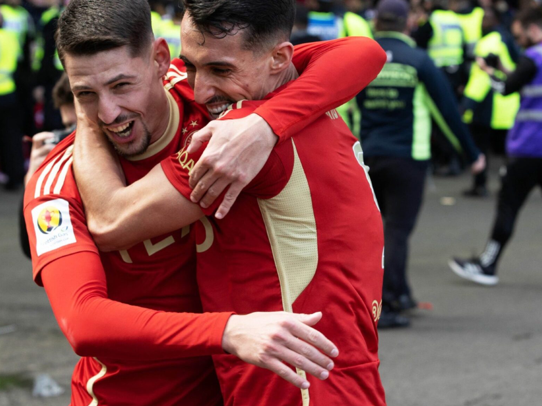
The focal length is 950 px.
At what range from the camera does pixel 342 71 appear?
2.47 meters

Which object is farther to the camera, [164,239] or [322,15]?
[322,15]

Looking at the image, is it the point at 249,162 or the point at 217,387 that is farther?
the point at 217,387

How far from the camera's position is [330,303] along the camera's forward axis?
84.6 inches

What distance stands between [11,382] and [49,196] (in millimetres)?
3358

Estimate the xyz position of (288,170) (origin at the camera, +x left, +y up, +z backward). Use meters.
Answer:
(-0.04, 0.07, -2.13)

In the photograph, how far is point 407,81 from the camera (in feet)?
21.3

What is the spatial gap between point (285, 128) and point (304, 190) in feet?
0.48

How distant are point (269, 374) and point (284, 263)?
26cm

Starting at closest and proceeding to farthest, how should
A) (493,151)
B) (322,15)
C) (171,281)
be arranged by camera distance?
(171,281), (322,15), (493,151)

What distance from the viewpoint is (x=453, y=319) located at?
263 inches

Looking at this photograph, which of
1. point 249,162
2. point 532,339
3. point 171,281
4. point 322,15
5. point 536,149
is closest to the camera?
point 249,162

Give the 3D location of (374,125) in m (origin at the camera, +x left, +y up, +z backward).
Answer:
(-0.71, 0.54, -6.56)

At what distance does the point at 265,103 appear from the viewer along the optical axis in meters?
2.17

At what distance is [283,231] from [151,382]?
59 centimetres

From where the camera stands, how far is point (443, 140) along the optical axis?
488 inches

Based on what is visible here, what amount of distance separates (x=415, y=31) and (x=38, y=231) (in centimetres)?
1088

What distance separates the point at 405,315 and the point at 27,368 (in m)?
2.70

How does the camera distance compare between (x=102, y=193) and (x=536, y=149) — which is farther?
(x=536, y=149)

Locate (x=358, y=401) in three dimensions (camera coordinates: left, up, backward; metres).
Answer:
(-0.20, -0.46, -2.17)

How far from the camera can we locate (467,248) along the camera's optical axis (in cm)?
888

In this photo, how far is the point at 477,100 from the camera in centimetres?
1181

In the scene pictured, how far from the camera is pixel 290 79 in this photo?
245 centimetres
